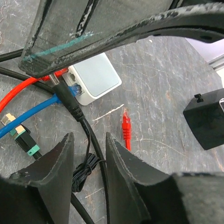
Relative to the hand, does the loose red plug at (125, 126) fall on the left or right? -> right
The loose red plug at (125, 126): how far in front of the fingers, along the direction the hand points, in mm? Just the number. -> 70
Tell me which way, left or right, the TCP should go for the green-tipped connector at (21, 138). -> left
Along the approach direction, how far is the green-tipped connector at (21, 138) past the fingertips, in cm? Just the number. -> 1.3
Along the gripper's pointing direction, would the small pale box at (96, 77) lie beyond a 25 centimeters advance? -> no
